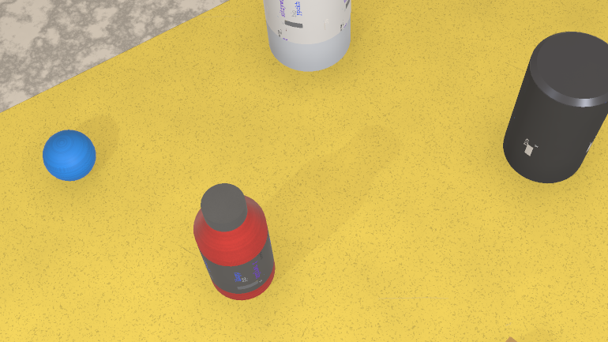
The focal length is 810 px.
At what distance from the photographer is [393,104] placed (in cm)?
71.0

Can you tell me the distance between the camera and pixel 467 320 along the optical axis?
614mm

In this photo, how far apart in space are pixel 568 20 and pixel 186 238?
40.0 centimetres

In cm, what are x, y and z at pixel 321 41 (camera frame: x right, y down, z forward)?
(1.5, -11.1, 69.6)

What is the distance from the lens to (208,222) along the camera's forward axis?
53.8cm

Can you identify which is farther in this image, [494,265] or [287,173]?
[287,173]

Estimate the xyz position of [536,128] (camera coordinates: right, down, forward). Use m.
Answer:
(0.174, -0.032, 0.605)

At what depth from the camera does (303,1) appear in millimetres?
648

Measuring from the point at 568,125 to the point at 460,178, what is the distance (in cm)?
11.4

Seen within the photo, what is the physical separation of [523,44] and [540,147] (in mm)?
152

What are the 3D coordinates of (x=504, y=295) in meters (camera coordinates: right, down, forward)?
(0.154, 0.095, 0.622)

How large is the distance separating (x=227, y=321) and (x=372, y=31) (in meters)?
0.302

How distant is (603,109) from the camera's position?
0.573 m

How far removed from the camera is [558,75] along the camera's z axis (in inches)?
22.47

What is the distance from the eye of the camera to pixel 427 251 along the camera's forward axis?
64.2 centimetres

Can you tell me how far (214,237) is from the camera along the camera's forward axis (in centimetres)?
55.0

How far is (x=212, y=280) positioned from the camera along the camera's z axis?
2.064 ft

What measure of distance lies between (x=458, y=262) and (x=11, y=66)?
1.438 m

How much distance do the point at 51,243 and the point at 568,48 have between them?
0.430 meters
